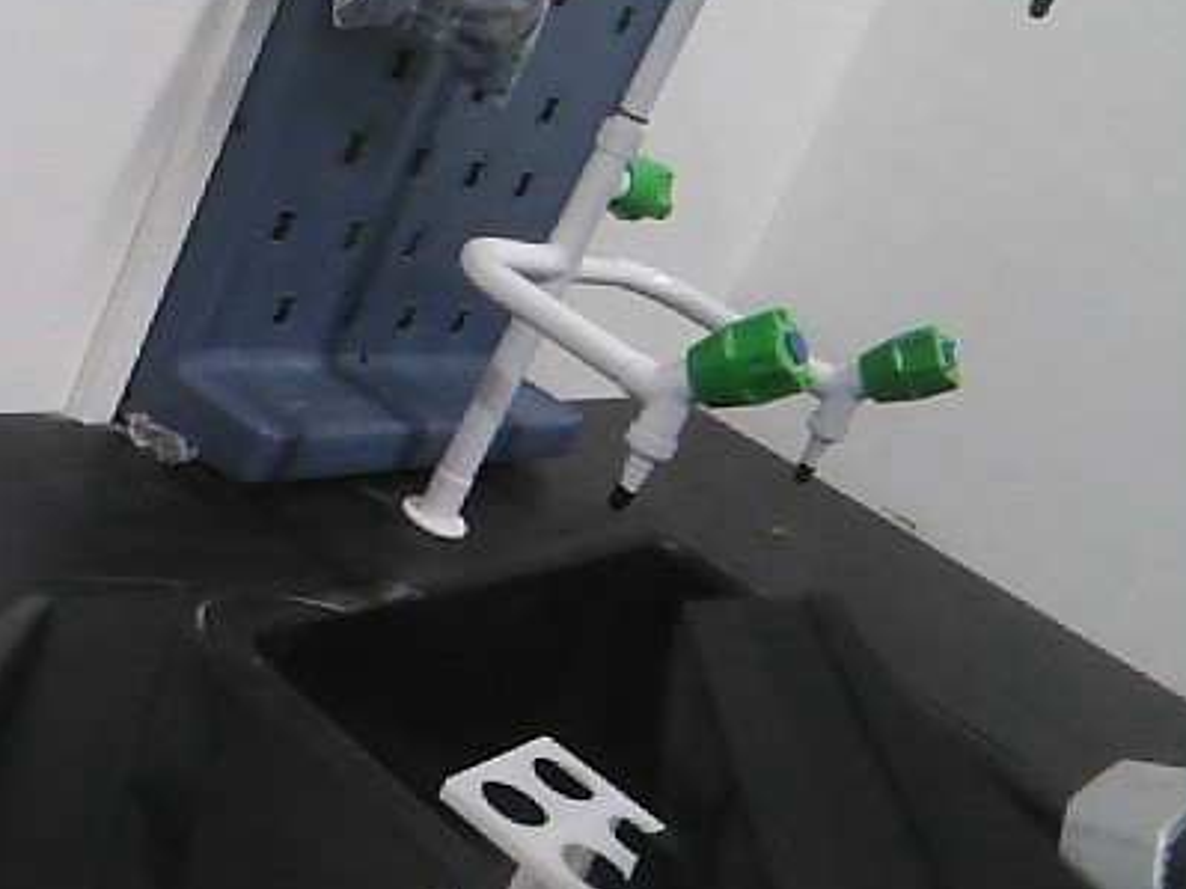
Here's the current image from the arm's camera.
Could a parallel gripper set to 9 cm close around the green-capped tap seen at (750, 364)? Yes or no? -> yes
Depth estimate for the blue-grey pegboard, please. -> 95.5 cm
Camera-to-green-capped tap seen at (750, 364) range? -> 67.1 cm
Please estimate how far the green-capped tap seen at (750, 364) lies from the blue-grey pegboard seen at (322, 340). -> 35.6 cm
